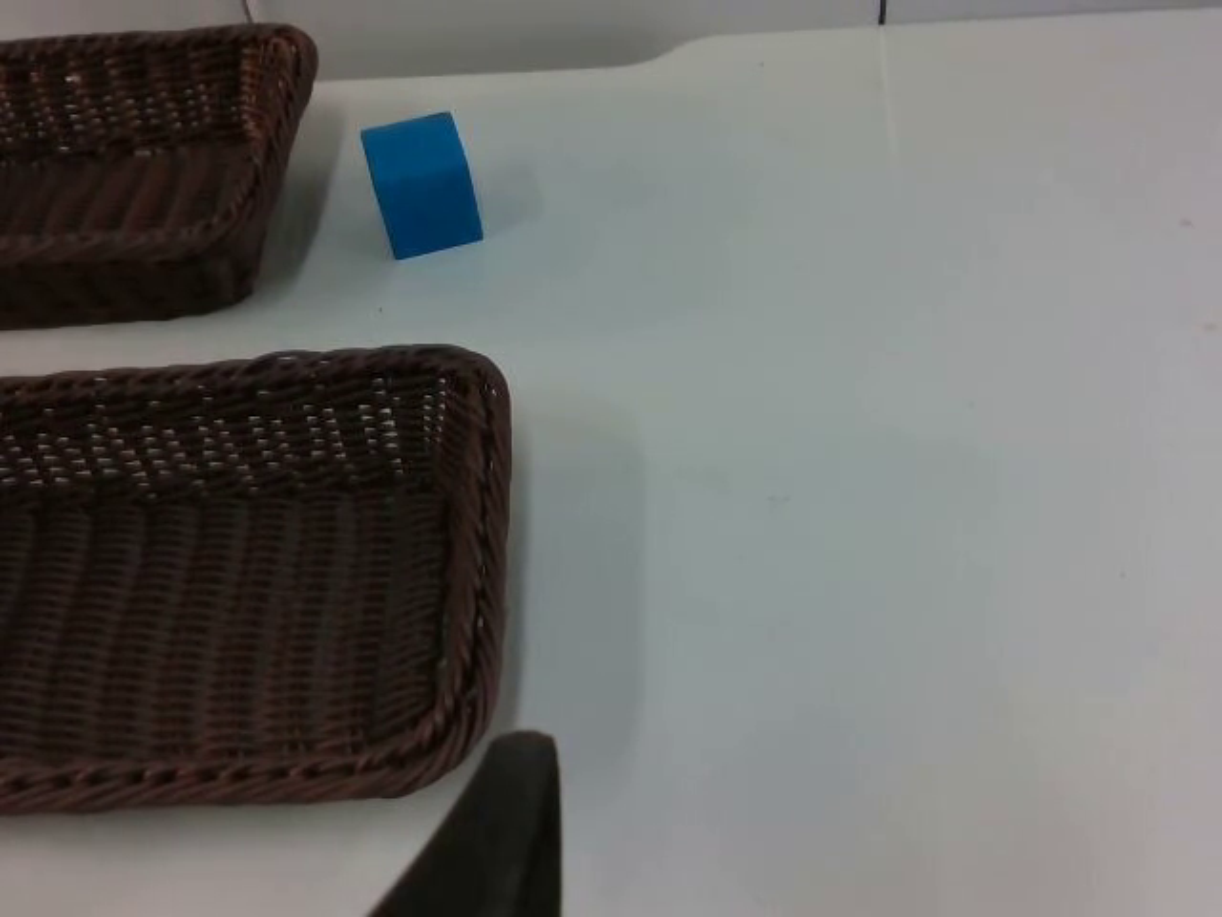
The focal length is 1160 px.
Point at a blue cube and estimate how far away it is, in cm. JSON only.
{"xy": [417, 161], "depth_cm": 58.8}
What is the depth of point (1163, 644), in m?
0.432
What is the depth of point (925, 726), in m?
0.420
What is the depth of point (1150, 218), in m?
0.583
